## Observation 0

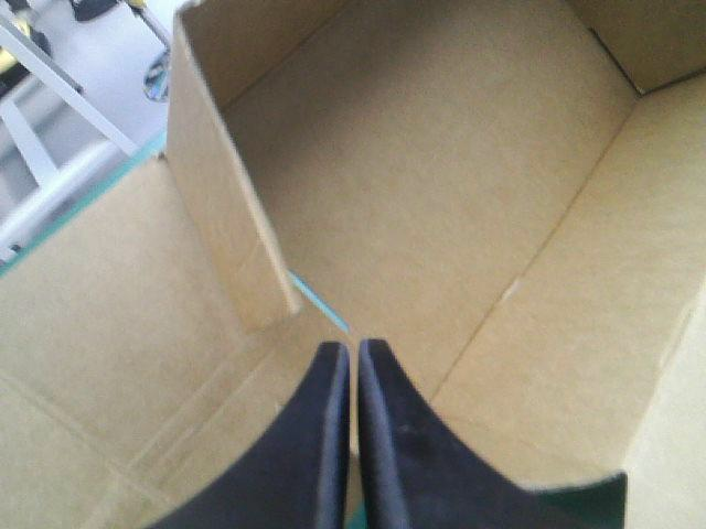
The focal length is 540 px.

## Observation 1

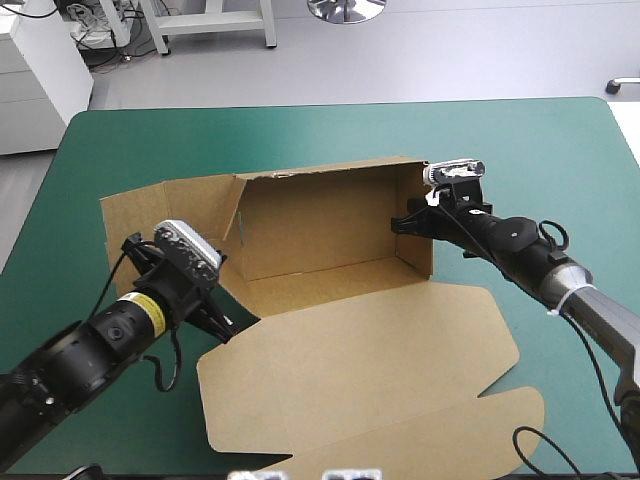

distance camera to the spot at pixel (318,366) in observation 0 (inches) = 4.0
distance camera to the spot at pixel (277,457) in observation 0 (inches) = 2.9
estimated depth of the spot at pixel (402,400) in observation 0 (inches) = 3.5
